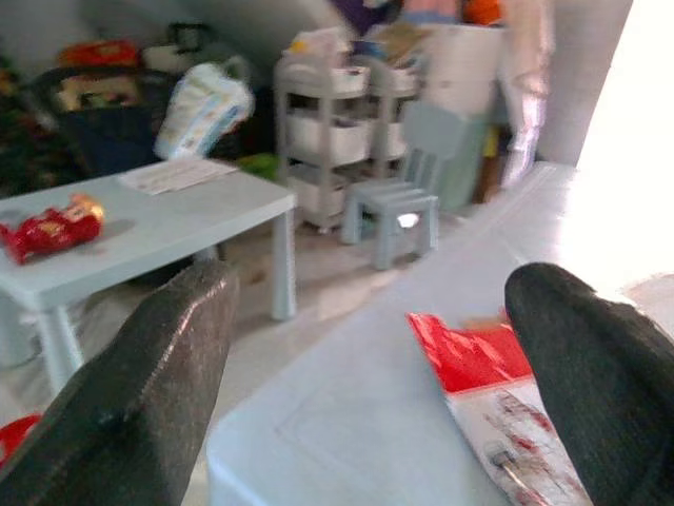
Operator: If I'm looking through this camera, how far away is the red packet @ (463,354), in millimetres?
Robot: 261 millimetres
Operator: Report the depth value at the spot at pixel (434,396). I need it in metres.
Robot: 0.237 metres
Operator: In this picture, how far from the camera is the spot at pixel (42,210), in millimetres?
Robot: 1064 millimetres
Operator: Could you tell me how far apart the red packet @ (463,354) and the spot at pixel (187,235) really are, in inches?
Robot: 33.2 inches
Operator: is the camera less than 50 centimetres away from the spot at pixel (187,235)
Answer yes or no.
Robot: no
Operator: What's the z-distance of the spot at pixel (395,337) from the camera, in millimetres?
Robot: 282 millimetres
